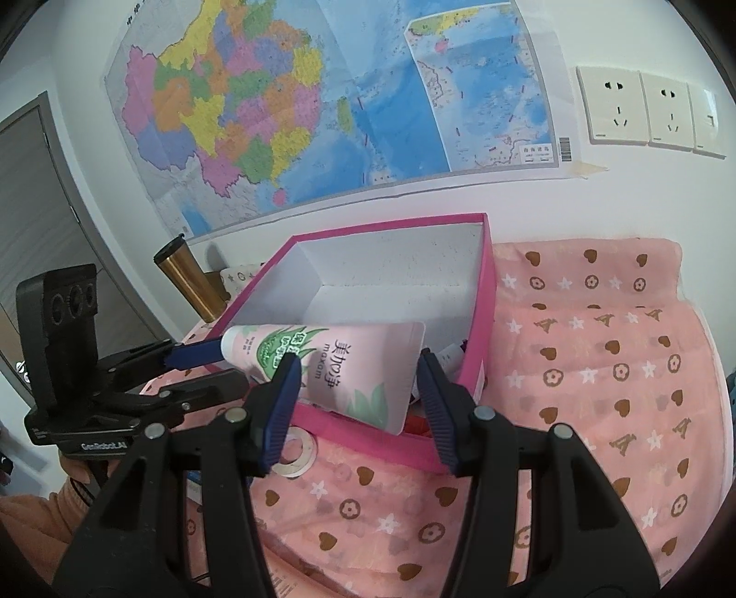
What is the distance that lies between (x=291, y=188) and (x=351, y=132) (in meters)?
0.143

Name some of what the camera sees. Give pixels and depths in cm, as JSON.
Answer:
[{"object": "gold flask", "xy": [188, 276], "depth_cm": 51.4}]

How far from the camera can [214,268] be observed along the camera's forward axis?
2.294ft

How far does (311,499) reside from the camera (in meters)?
0.213

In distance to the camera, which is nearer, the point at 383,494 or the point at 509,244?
the point at 383,494

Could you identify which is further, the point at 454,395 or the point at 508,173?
the point at 508,173

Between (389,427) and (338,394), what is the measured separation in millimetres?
28

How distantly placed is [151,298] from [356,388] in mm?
1578

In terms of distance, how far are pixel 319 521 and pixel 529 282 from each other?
353 millimetres

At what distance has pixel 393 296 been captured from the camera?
1.302ft

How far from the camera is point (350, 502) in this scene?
0.661ft

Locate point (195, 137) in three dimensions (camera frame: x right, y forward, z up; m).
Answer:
(-0.309, 0.418, 0.289)

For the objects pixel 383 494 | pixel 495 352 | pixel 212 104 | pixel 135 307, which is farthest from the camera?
pixel 135 307

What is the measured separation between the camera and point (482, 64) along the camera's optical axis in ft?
0.653

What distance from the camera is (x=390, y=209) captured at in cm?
37.4

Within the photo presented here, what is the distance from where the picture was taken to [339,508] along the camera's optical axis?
0.200 m

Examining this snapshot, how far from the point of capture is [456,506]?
167mm

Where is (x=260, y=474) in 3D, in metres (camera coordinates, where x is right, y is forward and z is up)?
(-0.027, 0.062, -0.051)
